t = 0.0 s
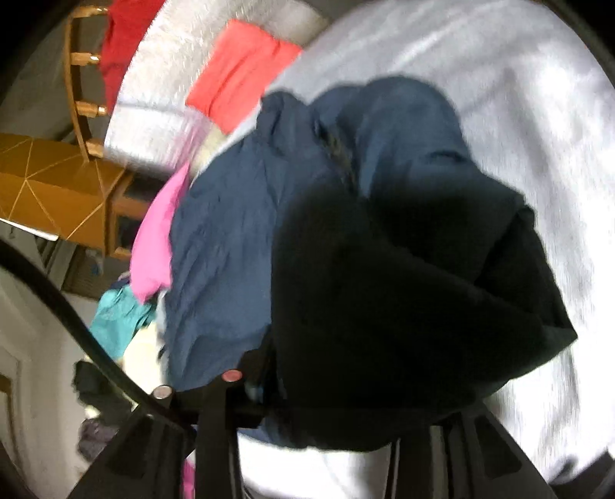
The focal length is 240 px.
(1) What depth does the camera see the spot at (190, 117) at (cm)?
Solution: 74.5cm
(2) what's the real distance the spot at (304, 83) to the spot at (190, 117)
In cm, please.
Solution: 73.9cm
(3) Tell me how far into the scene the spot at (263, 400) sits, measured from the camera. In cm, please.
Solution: 6.9cm
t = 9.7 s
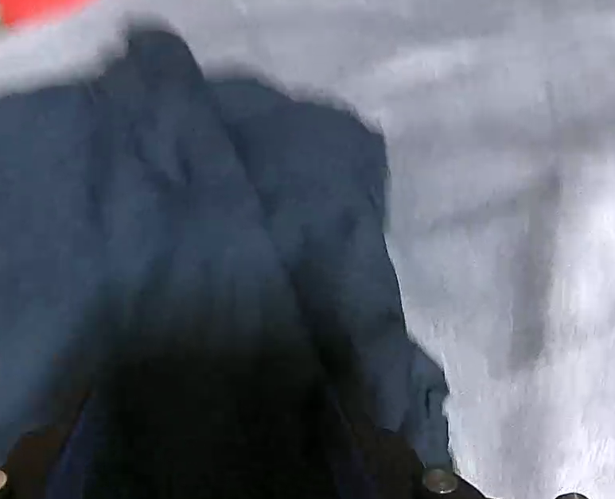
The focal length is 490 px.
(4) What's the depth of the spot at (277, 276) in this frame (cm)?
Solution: 15.0cm
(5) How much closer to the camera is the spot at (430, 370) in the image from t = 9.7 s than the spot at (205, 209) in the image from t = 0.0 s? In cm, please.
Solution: 9.9cm
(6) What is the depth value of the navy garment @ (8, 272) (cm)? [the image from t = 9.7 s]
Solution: 16.7cm
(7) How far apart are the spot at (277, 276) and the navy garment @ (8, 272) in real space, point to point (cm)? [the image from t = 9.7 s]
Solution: 10.9cm
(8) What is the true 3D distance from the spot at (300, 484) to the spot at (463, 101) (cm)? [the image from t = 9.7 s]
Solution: 19.2cm
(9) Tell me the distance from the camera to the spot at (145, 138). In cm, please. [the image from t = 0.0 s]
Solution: 73.2cm
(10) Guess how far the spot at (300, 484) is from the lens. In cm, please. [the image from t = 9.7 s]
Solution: 11.9cm
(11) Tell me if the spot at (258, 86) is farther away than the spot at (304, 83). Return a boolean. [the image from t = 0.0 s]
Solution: true
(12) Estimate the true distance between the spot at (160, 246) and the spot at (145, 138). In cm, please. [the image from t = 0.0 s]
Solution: 61.9cm
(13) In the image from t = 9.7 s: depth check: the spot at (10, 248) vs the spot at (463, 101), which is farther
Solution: the spot at (463, 101)
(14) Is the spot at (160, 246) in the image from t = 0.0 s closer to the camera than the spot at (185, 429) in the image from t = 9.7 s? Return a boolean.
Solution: false
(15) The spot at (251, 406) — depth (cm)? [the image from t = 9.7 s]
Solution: 12.9cm
